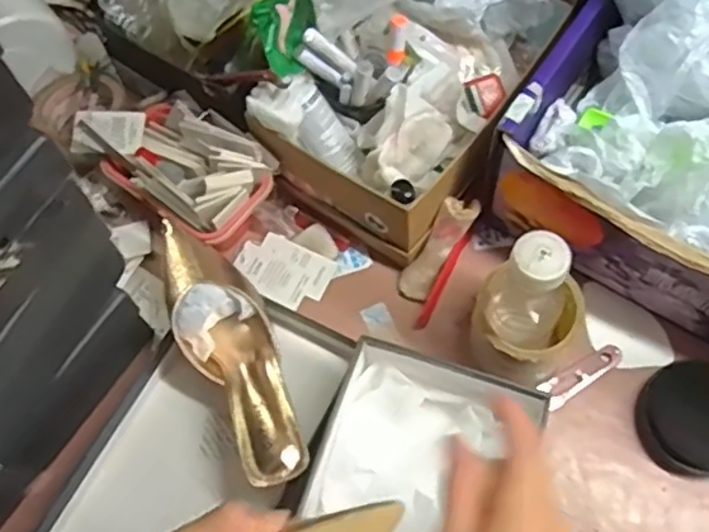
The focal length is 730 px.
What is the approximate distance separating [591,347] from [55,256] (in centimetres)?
44.9

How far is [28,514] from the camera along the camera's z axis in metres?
0.635

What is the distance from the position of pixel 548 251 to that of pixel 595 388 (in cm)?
20.1

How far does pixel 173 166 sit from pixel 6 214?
25.3 cm

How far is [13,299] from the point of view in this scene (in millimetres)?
492

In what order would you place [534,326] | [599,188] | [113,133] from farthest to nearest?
1. [113,133]
2. [534,326]
3. [599,188]

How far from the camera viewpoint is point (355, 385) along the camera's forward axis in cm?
61.0

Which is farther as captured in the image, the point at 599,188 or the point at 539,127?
the point at 539,127

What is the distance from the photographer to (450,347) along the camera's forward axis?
2.185ft

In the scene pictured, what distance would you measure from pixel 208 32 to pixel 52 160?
0.873 feet

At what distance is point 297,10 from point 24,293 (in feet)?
1.108

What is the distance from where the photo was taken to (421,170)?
0.685 metres

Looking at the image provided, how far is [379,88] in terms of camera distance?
0.651 meters

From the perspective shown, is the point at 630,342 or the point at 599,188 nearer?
the point at 599,188

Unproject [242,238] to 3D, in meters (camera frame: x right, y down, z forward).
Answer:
(-0.111, -0.027, 0.722)

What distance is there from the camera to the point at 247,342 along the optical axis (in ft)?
2.090

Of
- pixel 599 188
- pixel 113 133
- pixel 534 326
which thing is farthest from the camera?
pixel 113 133

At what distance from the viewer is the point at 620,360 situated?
642mm

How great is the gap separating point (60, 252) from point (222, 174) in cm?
17.7

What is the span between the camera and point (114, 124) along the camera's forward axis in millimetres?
718

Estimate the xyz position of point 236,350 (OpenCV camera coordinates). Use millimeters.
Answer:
(-102, 73, 635)

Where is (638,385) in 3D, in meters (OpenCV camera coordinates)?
(0.247, 0.104, 0.634)
